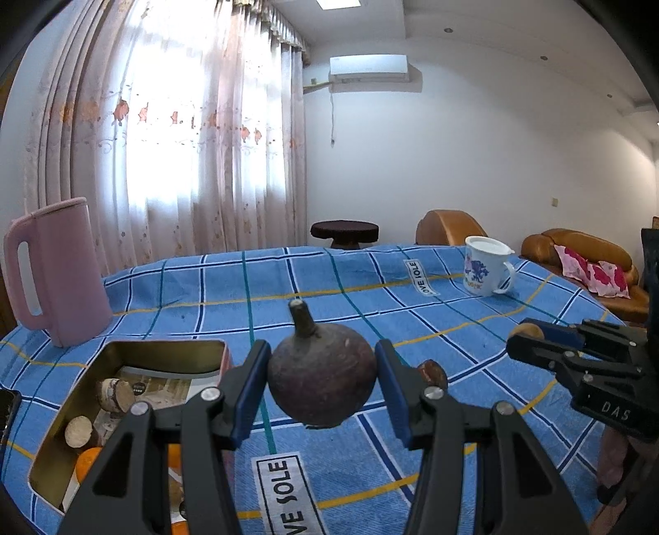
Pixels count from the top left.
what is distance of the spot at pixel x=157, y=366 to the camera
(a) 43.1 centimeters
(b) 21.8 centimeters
b
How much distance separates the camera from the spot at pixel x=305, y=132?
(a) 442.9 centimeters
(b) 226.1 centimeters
b
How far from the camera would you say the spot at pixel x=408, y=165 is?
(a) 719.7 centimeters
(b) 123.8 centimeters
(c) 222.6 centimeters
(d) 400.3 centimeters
c
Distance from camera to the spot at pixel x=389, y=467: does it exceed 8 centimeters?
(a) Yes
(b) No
a
